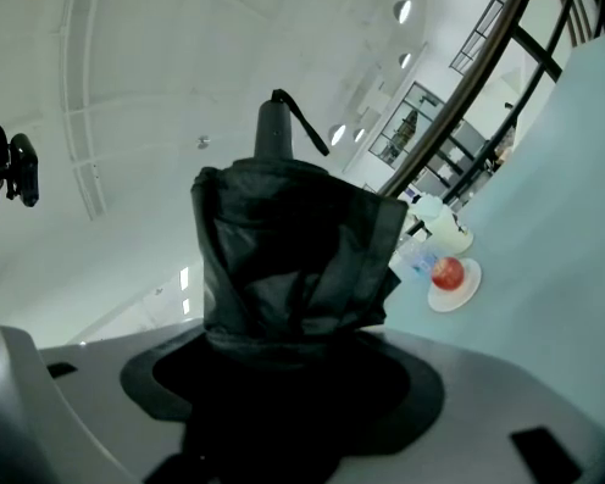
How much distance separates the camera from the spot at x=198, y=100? 188.0 centimeters
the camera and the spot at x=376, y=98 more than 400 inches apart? no
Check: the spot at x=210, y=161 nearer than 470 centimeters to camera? yes
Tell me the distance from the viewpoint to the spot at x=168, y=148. 202.9 centimeters
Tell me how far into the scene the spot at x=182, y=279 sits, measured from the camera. 378.6 centimeters
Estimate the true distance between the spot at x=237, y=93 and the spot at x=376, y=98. 444.2 centimeters
